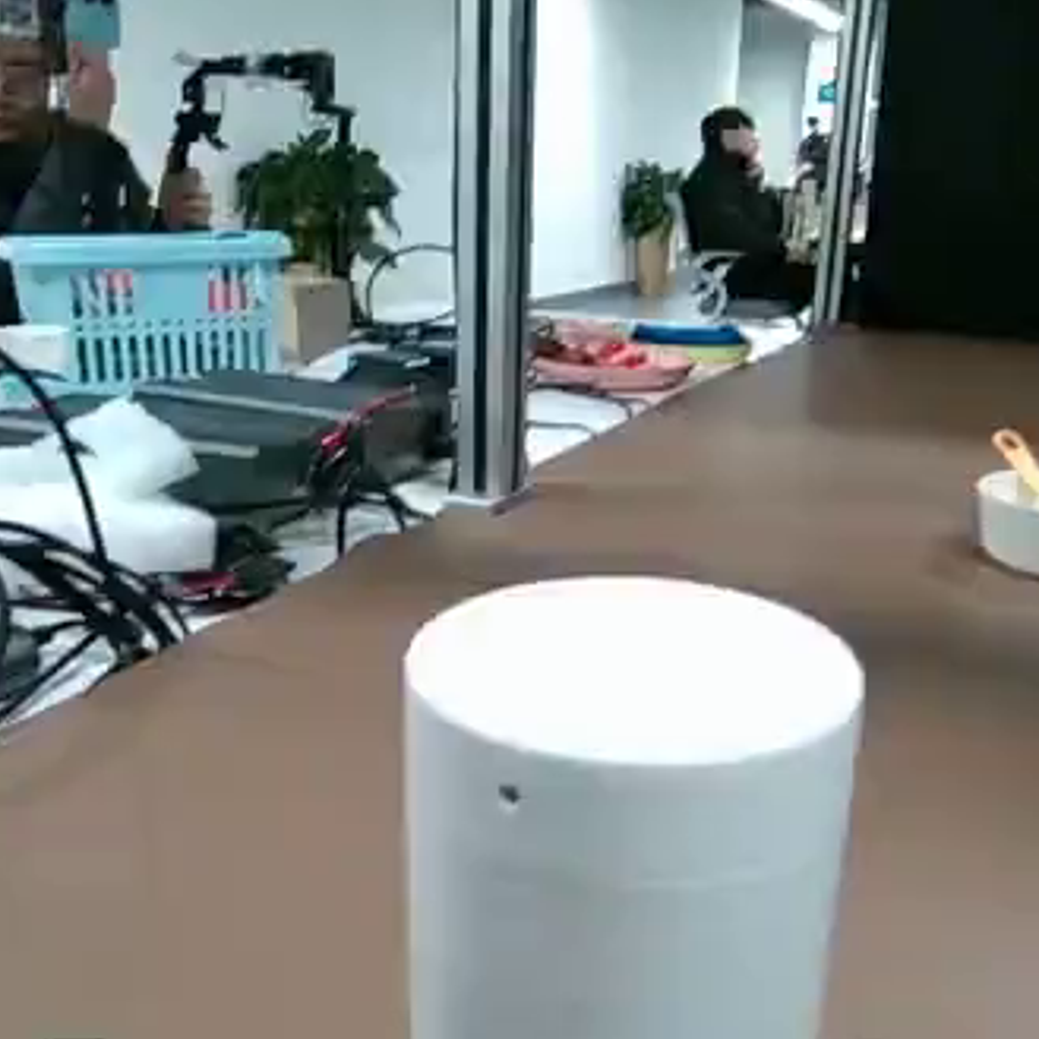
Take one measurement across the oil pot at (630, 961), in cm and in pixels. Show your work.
True span: about 5.7 cm
Opposite edges: (408, 991), (825, 991)
Span in the image = 825 - 408 = 417 px
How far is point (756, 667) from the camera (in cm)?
15.8
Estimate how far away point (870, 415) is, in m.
1.247
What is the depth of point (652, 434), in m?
1.145
